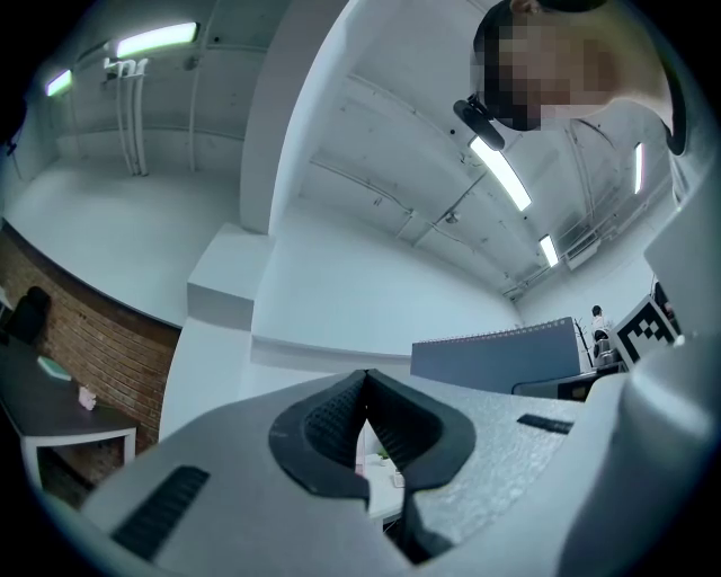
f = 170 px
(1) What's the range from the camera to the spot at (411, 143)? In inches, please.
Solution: Roughly 60.8 inches from the viewpoint.
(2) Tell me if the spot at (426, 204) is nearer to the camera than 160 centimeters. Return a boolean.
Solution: false
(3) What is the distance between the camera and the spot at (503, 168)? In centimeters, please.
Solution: That's 127.0 centimeters.
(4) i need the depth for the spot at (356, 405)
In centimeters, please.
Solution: Roughly 9.4 centimeters from the viewpoint.
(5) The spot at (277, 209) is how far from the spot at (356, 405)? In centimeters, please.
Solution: Looks like 137.2 centimeters.
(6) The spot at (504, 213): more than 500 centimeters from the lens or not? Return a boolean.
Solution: false
